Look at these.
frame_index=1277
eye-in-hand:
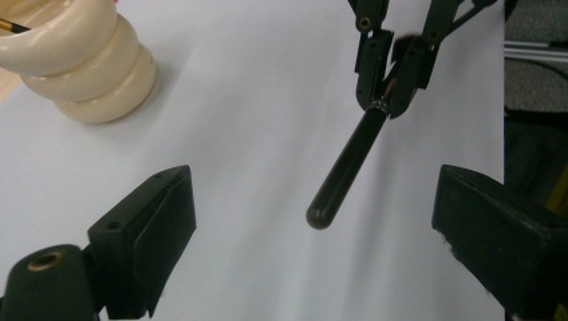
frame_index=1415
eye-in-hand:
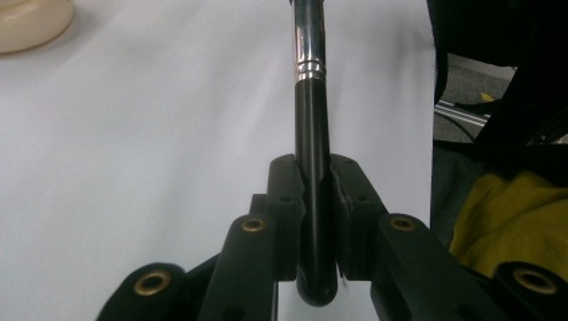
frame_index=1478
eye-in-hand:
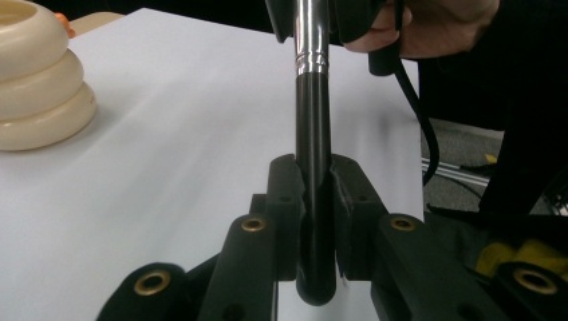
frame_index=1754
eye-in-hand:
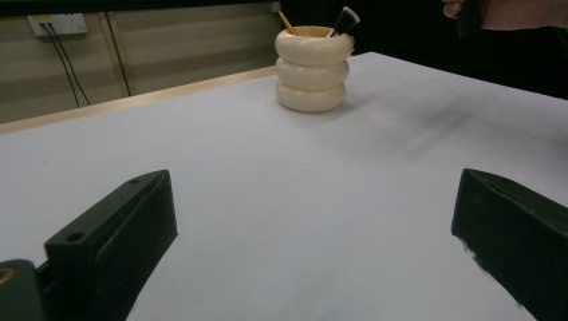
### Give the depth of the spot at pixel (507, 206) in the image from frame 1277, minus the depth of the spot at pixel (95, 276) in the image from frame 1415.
-0.083 m

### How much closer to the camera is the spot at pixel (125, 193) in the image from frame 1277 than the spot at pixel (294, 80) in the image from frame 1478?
0.137 m

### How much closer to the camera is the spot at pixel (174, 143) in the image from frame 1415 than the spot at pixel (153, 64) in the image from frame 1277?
0.094 m

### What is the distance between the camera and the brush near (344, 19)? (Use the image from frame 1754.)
0.376 m

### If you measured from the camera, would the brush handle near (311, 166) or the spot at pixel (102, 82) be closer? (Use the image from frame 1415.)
the brush handle near (311, 166)

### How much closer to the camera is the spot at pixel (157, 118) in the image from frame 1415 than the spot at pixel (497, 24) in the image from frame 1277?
0.073 m

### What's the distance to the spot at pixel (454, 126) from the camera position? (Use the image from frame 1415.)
1.089 m

